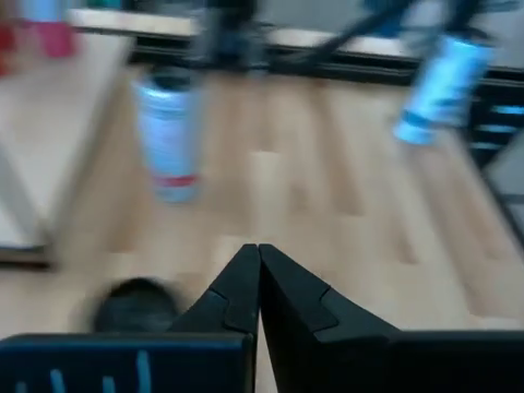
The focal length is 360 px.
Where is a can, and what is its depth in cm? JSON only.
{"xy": [167, 94], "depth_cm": 29.9}
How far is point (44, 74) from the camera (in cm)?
48.7
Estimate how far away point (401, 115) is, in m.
0.58
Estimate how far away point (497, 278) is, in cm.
38.6
